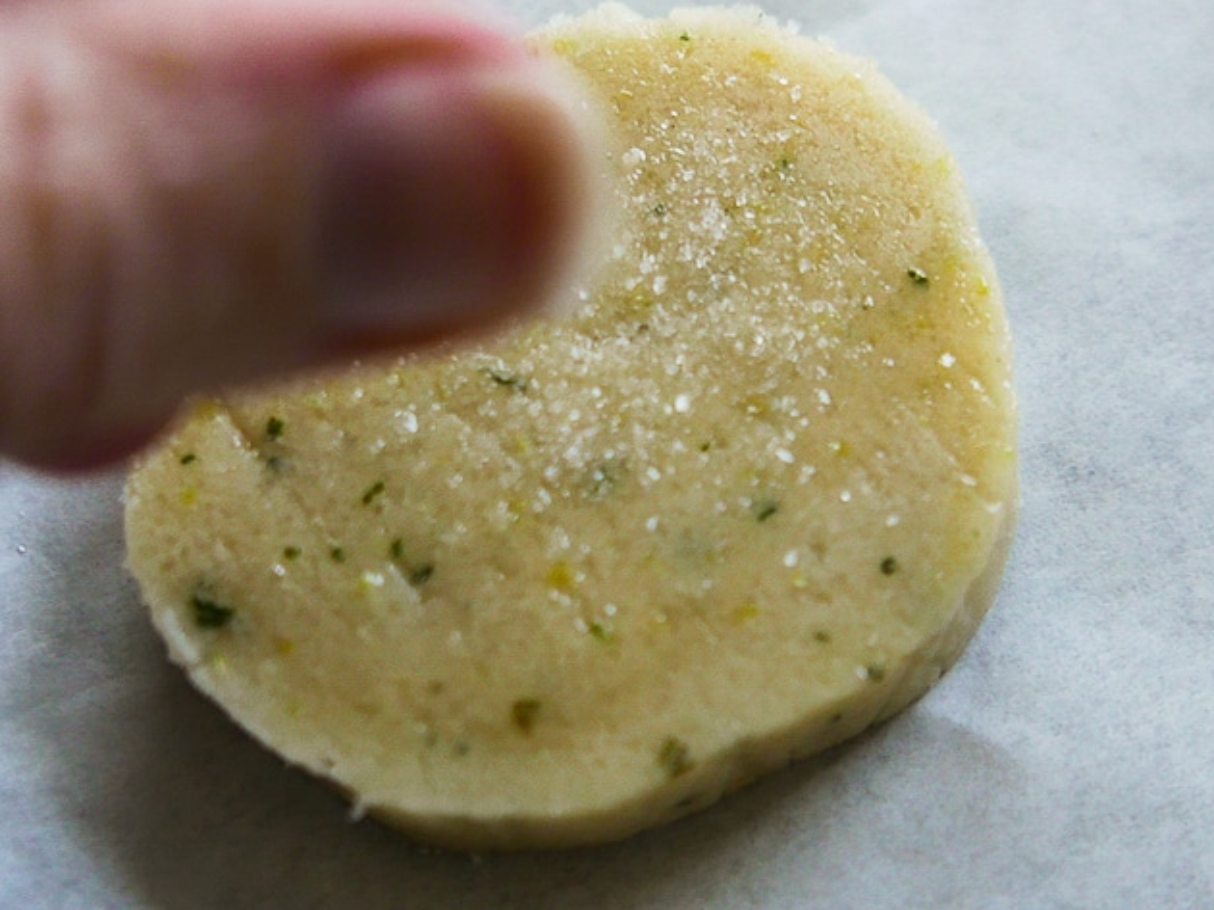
How much is the width of the round cookie dough round @ [625, 473]?
a: 4.8cm b: 8.8cm c: 16.1cm
a: 4.8cm
